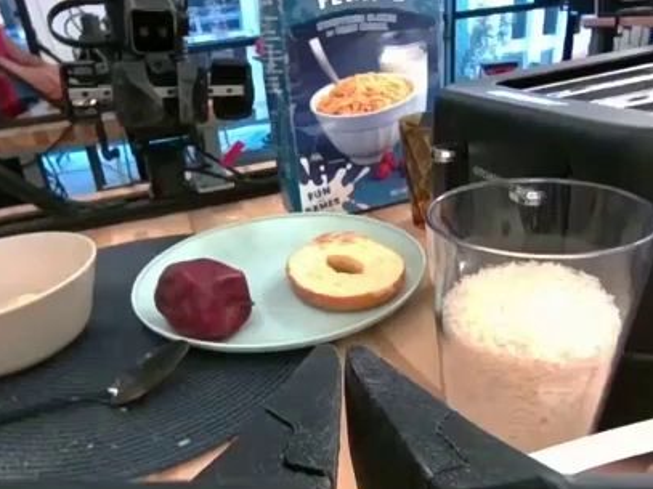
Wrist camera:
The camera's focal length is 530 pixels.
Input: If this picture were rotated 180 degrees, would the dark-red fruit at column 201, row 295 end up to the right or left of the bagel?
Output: right
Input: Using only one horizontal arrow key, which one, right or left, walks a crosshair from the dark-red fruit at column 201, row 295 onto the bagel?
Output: right
